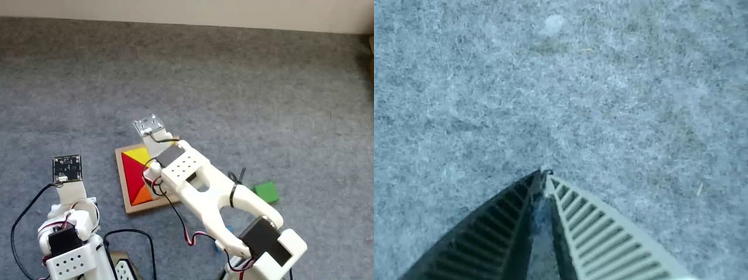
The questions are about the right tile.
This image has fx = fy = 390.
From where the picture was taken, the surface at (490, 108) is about 5 inches away.
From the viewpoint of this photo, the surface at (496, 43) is 5 inches away.
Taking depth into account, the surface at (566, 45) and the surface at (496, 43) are 1 inch apart.
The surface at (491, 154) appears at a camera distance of 5 inches.
